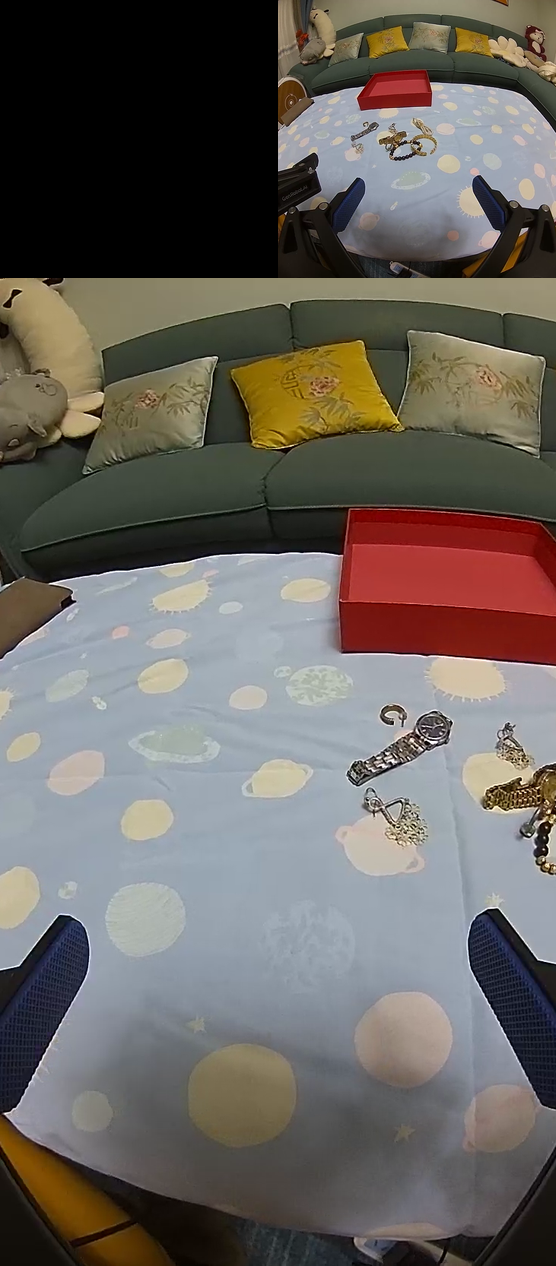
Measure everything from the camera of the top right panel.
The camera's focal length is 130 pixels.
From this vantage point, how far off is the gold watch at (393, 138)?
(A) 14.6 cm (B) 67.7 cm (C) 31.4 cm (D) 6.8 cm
(C)

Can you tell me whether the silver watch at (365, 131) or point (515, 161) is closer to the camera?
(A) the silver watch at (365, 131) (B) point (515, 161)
(B)

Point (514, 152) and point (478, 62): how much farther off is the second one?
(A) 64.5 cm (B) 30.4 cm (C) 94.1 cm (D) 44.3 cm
(A)

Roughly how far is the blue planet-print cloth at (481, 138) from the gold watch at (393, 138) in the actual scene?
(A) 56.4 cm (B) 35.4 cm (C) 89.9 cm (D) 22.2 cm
(D)

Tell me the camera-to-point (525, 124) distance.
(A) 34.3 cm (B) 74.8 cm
(A)

